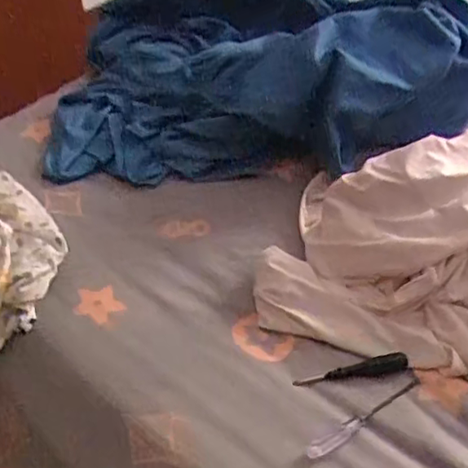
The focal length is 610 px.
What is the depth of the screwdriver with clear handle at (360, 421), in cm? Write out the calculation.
Edges: (305, 454), (419, 383)
Physical size ≈ 11.3 cm
Size in pixels = sqrt((419 - 305)^2 + (454 - 383)^2) = 134 px
Distance = focal length * physical size / size in pixels = 610 * 11.3 / 134 = 51.4 cm
